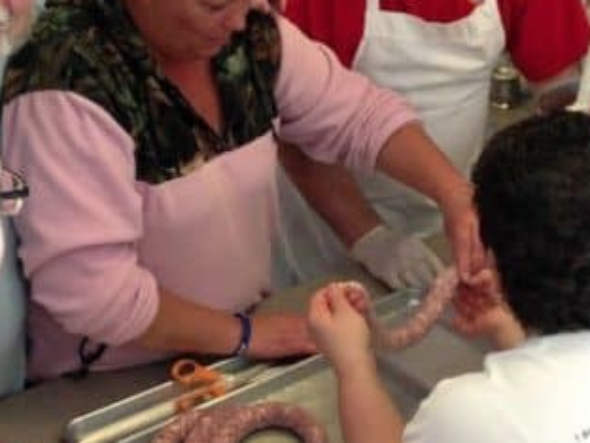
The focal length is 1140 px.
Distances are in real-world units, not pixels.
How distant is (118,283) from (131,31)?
13.8 inches

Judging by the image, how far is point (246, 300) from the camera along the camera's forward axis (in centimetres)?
182

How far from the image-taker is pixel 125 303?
4.97ft

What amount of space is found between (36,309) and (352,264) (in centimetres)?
58

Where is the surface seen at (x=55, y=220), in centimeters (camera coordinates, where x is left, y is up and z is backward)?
(31, 0, -148)

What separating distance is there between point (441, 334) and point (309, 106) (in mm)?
452

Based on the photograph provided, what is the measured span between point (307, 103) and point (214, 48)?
10.5 inches

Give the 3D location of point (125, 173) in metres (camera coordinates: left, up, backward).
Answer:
(0.22, 0.07, -1.53)

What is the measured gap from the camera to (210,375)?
1.55 m

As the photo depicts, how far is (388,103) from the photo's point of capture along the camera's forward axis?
1.91 metres

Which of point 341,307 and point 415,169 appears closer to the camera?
point 341,307

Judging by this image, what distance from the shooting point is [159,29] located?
1.58 m

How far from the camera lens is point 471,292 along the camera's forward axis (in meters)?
1.62

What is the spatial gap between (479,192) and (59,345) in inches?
29.3

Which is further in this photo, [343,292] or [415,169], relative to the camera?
[415,169]

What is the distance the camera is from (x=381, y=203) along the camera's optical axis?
2327 mm

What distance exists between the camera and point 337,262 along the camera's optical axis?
2.13m

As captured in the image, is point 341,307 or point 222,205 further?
point 222,205

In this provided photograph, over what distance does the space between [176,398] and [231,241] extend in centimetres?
31

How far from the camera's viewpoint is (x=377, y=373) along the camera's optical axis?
1.50 meters

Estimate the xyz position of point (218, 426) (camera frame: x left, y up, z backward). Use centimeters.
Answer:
(9, -25, -142)
